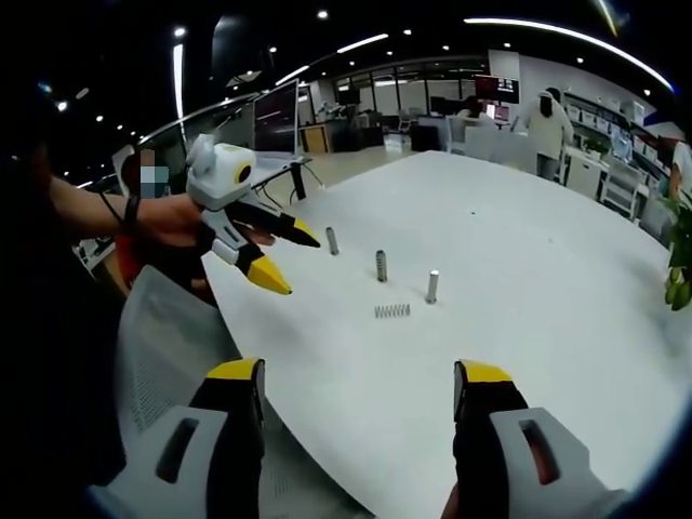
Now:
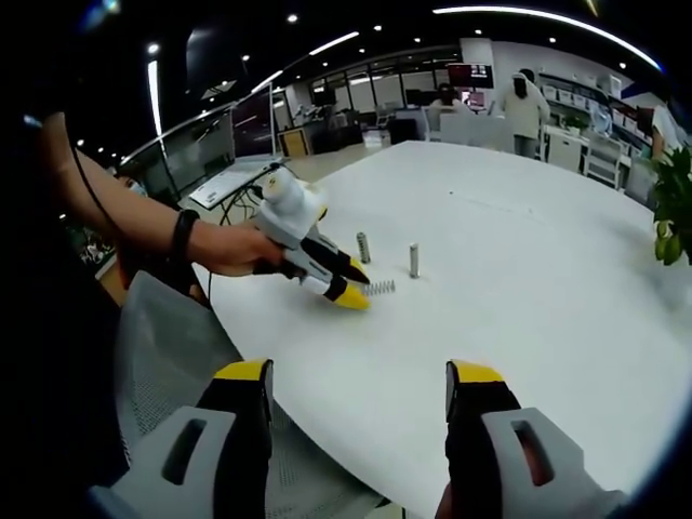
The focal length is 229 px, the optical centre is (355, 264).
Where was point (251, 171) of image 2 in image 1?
[271, 168]
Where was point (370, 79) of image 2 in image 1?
[395, 82]
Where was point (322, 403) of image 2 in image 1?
[325, 422]
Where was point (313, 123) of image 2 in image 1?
[335, 121]
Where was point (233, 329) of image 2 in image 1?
[238, 333]
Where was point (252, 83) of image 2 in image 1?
[277, 76]
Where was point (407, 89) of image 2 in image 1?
[432, 96]
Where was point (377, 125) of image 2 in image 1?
[399, 130]
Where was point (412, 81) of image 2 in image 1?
[437, 89]
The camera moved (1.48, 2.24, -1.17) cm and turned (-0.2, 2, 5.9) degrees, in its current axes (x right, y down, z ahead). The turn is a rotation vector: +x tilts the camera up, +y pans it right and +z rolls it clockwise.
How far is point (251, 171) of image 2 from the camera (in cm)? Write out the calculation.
Match in image 1: (271, 168)
Lens distortion: too large to triangulate
Depth: about 58.5 cm
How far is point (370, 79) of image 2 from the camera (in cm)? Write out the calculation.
Match in image 1: (395, 82)
Lens distortion: too large to triangulate
Depth: about 436.6 cm
